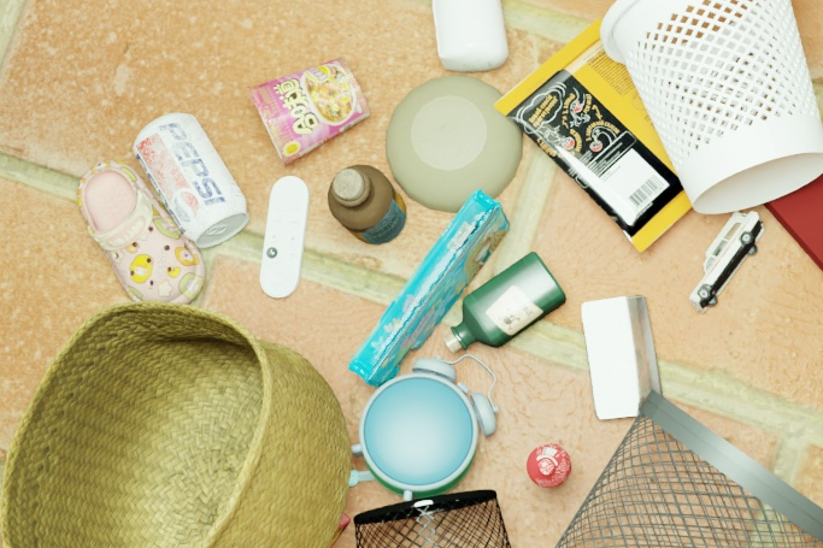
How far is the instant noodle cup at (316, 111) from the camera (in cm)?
119.9
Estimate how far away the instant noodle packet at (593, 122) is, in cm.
116.5
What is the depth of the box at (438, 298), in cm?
114.7
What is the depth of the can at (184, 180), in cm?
121.0
